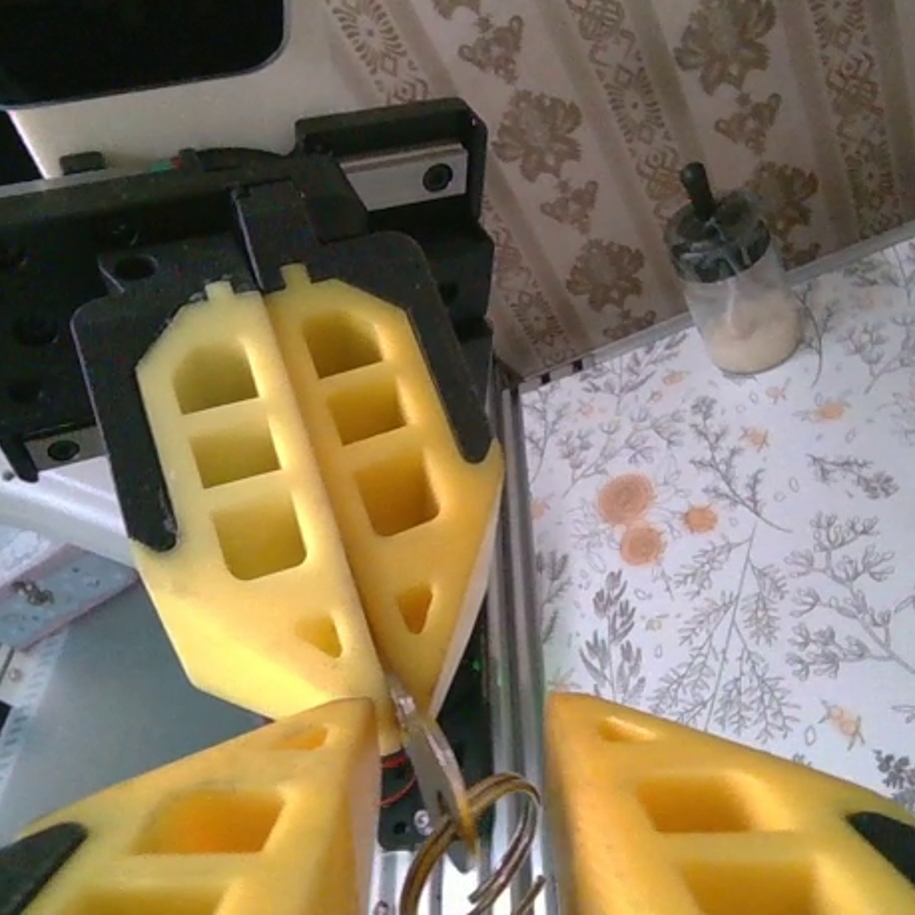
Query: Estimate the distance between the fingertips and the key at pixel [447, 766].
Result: Estimated at 0.4 inches.
